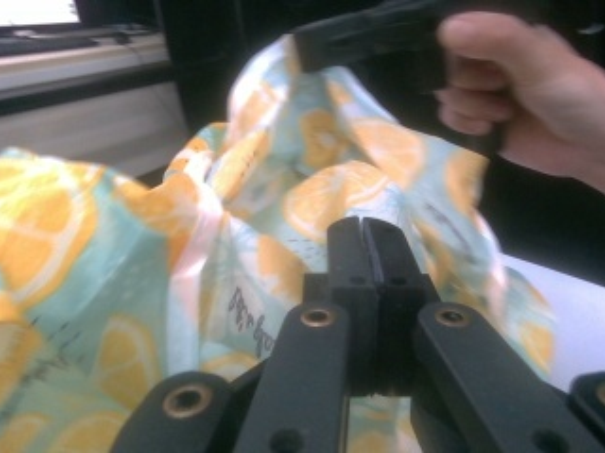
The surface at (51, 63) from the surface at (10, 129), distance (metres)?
approximately 0.24 metres
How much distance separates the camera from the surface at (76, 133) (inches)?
approximately 57 inches
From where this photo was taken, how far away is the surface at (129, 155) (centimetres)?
approximately 165 centimetres
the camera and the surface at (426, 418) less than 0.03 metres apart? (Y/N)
N
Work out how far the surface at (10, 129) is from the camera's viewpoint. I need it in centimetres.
approximately 128 centimetres
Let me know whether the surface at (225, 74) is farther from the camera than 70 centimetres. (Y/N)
Y
